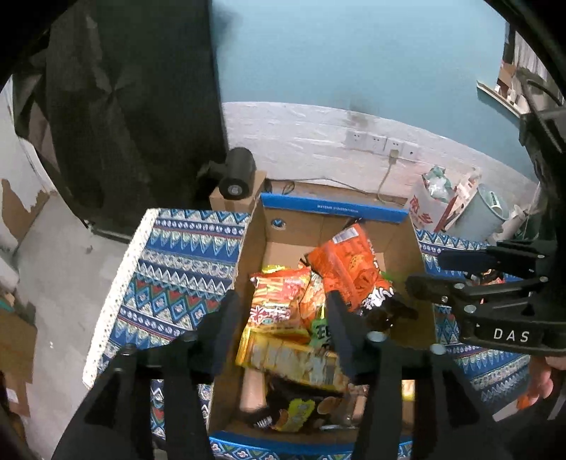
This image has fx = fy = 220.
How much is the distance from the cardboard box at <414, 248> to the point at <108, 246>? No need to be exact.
About 118 cm, straight-line.
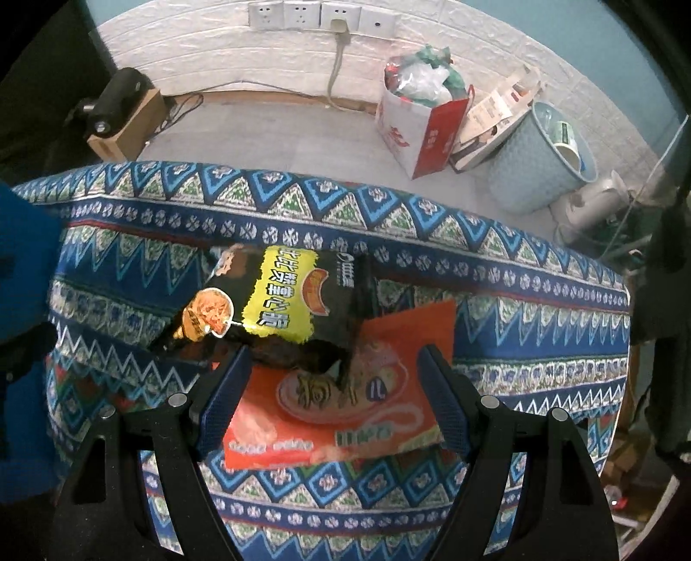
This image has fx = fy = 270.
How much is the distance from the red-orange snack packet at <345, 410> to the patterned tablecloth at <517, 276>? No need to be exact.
About 15 cm, straight-line.
